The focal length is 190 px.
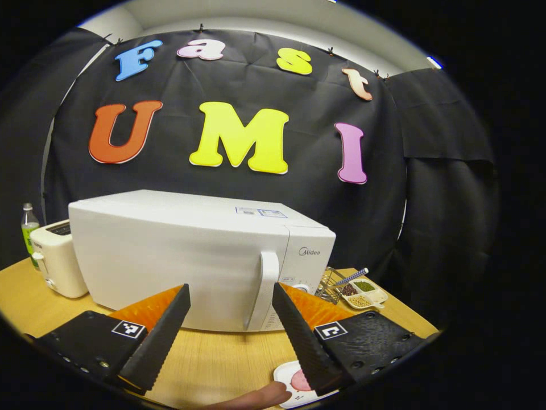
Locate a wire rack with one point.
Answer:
(327, 281)

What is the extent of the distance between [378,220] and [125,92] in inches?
51.98

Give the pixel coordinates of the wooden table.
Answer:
(215, 359)

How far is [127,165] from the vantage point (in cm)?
46.5

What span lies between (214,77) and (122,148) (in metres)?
0.484

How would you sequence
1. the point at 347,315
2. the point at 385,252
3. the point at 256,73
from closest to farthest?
1. the point at 347,315
2. the point at 256,73
3. the point at 385,252

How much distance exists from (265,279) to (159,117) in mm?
671

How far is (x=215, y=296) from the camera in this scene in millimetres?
212

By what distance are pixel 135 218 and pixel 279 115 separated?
65.1cm

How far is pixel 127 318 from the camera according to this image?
0.059m

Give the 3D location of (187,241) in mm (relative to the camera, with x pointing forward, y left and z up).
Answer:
(191, 98, -49)

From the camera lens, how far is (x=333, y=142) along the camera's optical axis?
0.679 m

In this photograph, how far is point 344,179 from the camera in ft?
2.256

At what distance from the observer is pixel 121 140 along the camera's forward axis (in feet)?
1.464

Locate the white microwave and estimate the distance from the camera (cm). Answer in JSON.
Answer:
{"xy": [170, 256], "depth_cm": 18.8}

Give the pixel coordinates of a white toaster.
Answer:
[56, 256]

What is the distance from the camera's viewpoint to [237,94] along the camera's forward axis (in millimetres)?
579

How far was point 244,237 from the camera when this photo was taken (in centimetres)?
20.9

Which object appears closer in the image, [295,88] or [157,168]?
[157,168]

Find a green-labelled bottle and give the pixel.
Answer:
(29, 228)

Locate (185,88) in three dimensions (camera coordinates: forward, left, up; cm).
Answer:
(50.7, 30.8, 52.3)
